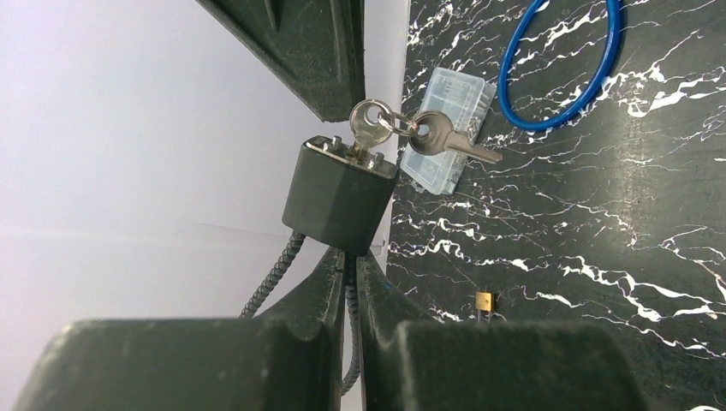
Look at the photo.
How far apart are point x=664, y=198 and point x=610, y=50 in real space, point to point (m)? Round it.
Roughly 0.18 metres in a straight line.
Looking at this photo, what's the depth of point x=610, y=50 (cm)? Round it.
Maybe 43 centimetres.
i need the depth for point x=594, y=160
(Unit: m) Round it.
The depth is 0.44 metres.
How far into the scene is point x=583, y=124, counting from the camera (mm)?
453 millimetres.
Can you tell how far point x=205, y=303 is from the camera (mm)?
About 687 millimetres.
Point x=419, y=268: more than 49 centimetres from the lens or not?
Yes.
